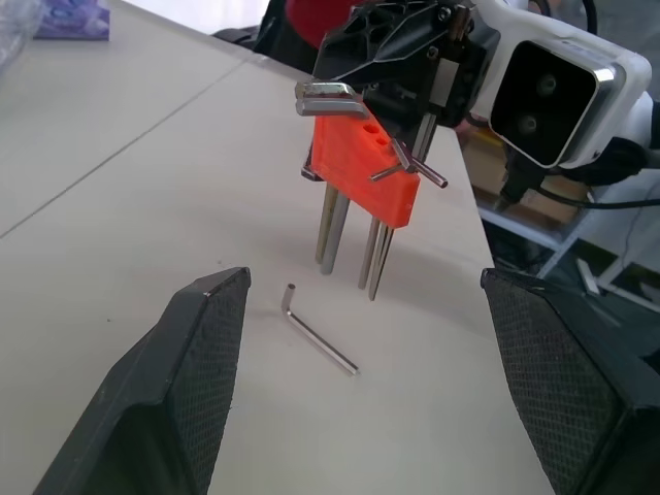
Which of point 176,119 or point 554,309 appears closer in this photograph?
point 554,309

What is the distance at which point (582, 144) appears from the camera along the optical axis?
158 millimetres

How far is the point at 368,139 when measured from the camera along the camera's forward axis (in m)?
0.134

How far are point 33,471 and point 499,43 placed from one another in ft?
0.883

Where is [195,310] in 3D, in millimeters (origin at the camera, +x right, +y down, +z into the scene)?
(-24, 11, 72)

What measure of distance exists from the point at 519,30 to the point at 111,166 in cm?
31.6

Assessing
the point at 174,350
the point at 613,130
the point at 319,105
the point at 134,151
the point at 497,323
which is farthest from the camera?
the point at 134,151

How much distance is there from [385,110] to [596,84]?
8.0cm

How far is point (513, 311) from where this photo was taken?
8.7 cm

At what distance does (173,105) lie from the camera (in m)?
0.459

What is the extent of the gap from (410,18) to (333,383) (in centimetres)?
19.7

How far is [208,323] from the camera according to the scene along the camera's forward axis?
73mm

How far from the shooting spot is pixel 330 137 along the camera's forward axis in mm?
145

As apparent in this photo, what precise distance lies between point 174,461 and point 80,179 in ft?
1.068

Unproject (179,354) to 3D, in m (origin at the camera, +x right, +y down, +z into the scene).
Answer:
(-0.023, 0.016, 0.063)

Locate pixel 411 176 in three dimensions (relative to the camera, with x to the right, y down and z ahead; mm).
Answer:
(27, -24, 135)

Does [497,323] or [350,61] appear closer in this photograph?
[497,323]

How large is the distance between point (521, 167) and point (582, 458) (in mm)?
148

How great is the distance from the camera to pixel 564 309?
7.2cm

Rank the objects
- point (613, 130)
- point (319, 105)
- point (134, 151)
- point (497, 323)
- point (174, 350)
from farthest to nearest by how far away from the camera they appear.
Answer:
point (134, 151) > point (613, 130) > point (319, 105) > point (497, 323) > point (174, 350)

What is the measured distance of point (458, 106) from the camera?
167mm

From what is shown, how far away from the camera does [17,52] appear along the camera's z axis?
0.368 m
